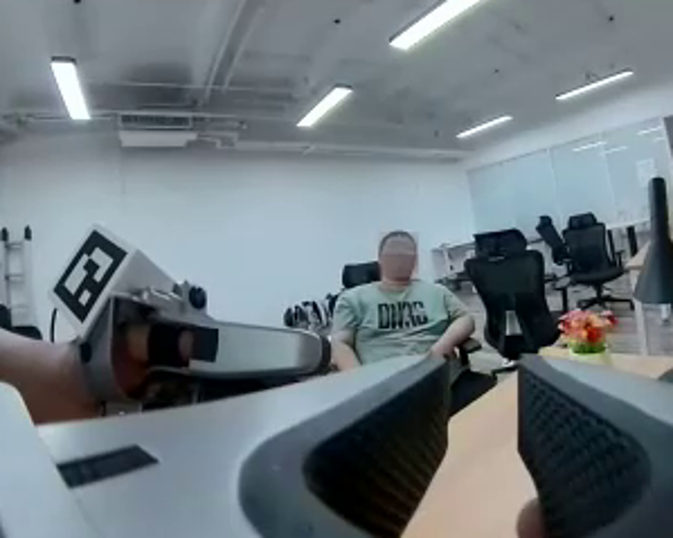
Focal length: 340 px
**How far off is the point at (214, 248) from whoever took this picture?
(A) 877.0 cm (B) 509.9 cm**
B

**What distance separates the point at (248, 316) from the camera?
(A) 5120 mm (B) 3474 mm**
A

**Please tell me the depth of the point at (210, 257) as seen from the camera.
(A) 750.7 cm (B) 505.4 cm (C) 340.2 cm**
B

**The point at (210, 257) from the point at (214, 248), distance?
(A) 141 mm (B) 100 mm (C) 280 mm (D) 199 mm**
A

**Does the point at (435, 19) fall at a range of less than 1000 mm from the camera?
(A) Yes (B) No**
B

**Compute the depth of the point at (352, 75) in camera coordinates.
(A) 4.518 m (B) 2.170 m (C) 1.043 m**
A

